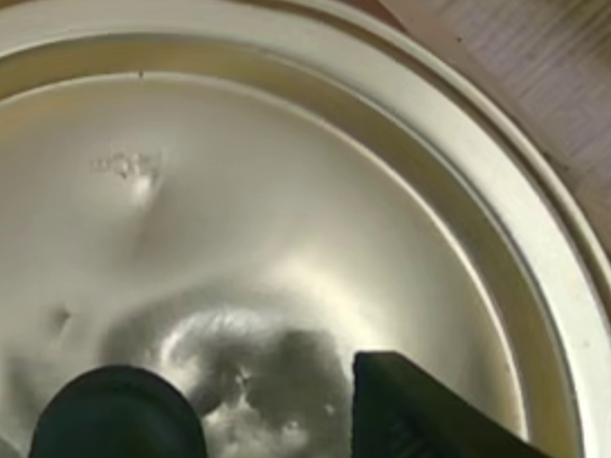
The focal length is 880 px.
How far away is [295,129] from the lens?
0.513 feet

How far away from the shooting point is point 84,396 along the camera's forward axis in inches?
4.72

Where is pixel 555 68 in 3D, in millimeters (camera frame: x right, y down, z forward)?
(63, -41, 229)

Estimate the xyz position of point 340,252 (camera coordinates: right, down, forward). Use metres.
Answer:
(0.006, 0.004, 0.153)

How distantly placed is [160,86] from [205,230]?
0.091 ft

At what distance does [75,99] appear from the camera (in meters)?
0.154

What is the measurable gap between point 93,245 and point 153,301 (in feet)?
0.048

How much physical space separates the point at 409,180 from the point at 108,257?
0.054 metres

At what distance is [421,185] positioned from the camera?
0.157 metres

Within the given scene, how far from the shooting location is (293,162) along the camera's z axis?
0.155m

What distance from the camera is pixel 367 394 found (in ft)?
0.374

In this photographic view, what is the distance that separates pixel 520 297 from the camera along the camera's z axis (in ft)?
0.509

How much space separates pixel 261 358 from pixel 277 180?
0.031 m

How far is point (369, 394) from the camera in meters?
0.113

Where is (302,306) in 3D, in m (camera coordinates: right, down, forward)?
(-0.001, 0.013, 0.151)

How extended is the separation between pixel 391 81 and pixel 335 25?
0.56 inches

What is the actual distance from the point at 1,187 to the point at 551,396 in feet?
0.330

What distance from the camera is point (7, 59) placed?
0.149 metres
